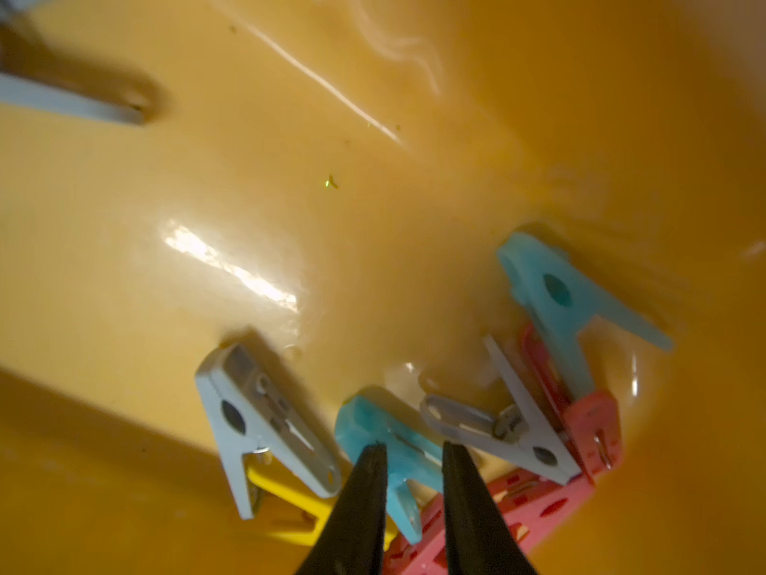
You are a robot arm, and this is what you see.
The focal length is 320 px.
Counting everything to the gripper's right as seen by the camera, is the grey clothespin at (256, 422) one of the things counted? no
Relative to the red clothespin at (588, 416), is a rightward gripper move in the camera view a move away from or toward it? toward
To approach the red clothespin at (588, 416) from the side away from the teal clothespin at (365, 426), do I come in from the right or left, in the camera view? right
